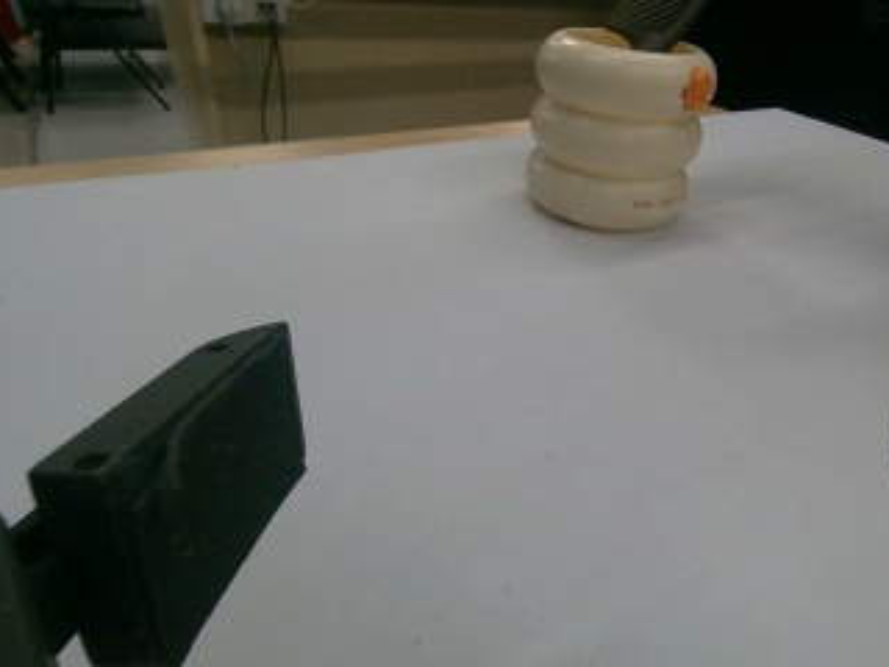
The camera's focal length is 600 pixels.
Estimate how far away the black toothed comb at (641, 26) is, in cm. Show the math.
Actual span ≈ 5.0 cm
Edges: (607, 26), (690, 26)
Span in the image = 690 − 607 = 83 px
Distance = focal length × actual span ÷ span in the image = 600 × 5.0 ÷ 83 = 36.1 cm
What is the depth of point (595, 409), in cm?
22.1
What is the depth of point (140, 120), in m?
2.544
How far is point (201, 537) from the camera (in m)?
0.068
